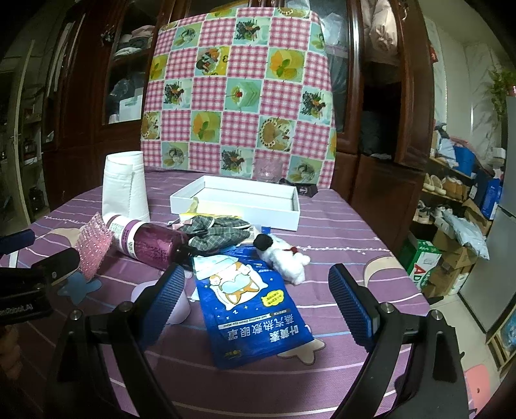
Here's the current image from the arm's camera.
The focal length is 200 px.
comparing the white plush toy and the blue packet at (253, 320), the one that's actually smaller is the white plush toy.
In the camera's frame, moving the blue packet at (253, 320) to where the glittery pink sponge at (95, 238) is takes 21.6 cm to the left, 7.0 cm up and 3.2 cm forward.
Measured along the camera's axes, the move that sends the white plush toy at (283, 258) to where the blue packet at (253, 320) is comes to 3.5 cm to the left, 5.2 cm down and 5.5 cm back.
